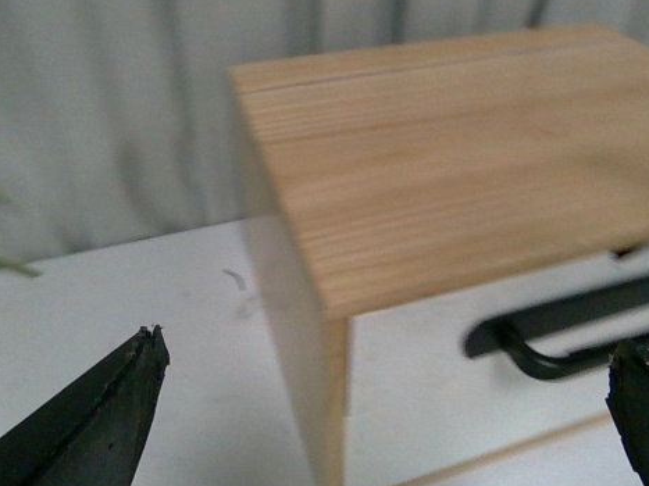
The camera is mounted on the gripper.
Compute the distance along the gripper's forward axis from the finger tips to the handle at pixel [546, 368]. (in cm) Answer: 12.2 cm
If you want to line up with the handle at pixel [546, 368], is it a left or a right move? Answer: Right
